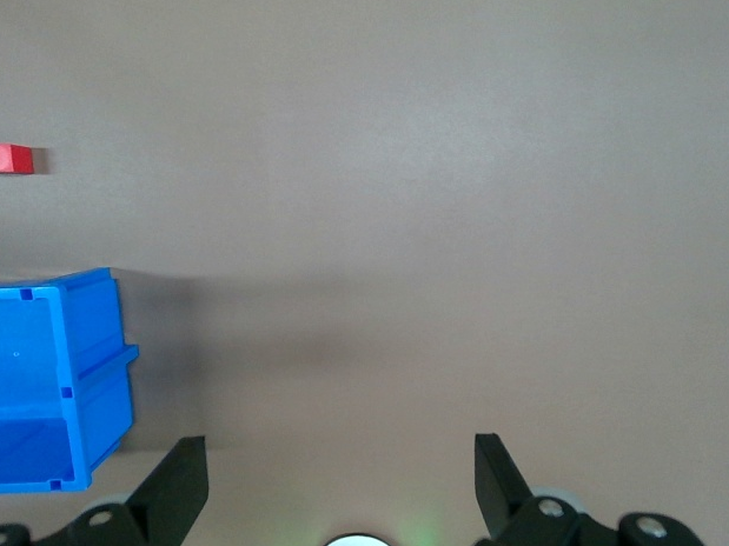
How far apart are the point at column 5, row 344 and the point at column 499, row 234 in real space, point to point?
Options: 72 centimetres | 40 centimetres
72 centimetres
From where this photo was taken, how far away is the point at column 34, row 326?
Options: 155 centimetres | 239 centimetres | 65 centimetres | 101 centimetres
65 centimetres
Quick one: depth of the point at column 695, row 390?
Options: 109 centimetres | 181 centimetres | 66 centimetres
66 centimetres
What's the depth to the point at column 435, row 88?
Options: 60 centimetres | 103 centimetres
60 centimetres
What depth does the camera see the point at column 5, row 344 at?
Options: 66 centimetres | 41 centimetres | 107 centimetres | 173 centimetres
66 centimetres
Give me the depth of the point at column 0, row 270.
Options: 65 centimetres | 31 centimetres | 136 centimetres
65 centimetres
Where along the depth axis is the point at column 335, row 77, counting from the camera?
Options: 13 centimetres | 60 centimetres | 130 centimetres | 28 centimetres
60 centimetres
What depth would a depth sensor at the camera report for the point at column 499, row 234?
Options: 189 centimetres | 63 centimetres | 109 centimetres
63 centimetres
